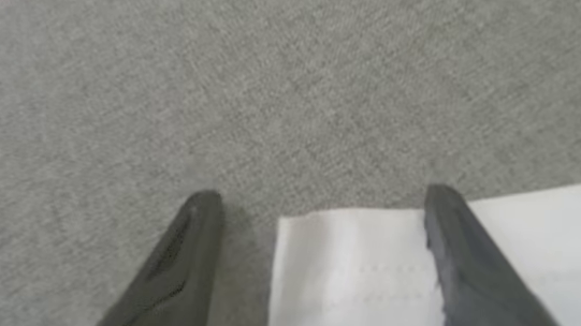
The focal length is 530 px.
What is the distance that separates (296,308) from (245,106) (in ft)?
0.148

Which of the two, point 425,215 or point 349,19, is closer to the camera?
point 425,215

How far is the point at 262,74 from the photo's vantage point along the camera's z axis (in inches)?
4.65

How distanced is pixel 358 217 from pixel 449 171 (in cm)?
2.0

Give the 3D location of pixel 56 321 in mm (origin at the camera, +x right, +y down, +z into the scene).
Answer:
(-45, 31, 105)

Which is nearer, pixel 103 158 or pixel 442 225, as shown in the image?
pixel 442 225

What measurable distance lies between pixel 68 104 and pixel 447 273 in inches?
3.97

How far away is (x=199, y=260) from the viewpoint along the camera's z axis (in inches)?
3.44

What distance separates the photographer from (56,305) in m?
0.106

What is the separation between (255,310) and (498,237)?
0.155ft

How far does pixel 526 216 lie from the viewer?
0.309 ft

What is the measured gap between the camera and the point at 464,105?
10.3 cm

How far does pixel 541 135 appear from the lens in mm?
98

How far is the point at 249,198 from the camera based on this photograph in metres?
0.107

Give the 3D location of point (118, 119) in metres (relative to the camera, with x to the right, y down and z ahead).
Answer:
(-0.041, -0.010, 0.128)

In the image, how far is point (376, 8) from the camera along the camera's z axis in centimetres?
11.7

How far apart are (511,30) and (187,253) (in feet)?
0.258

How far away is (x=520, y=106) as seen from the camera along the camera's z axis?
101mm

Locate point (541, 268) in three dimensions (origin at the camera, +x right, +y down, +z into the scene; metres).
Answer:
(0.045, 0.019, 0.092)

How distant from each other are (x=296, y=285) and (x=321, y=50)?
0.051m
